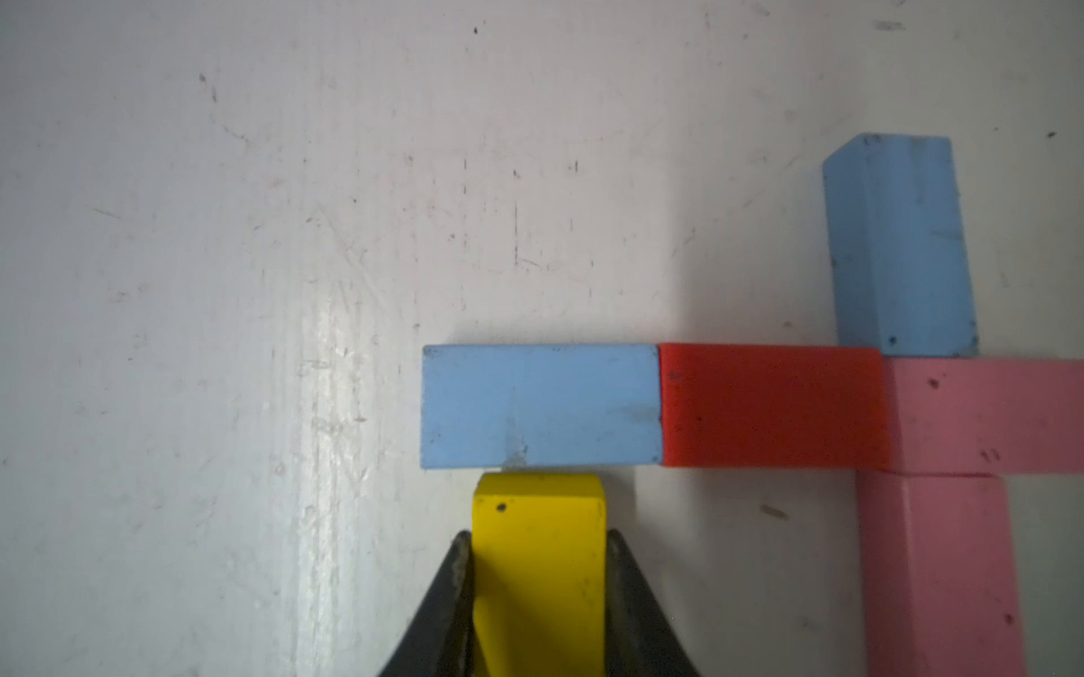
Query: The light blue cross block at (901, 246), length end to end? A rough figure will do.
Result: I'd guess 6 centimeters.
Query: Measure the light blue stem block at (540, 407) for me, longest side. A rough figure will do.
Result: Roughly 6 centimeters at its longest.
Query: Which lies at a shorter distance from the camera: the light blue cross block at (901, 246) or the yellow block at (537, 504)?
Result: The yellow block.
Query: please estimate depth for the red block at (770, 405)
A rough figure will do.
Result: Roughly 10 centimeters.
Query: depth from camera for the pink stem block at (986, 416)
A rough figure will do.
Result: I'd estimate 10 centimeters.
